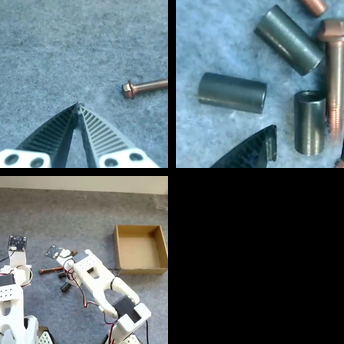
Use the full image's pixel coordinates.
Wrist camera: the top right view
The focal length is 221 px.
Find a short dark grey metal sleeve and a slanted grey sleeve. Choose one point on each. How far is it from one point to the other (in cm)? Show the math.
Short dark grey metal sleeve: at (309, 122), depth ≈ 12.1 cm
Slanted grey sleeve: at (289, 38), depth ≈ 10.6 cm
Offset in the image plane ≈ 4.3 cm
Depth offset = 12.1 - 10.6 = 1.5 cm
Total distance = √(offset in the image plane² + depth offset²) = √(4.3² + 1.5²) = 4.6 cm
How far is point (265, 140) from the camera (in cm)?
11.2
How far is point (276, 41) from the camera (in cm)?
10.6
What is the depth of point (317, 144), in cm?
12.7
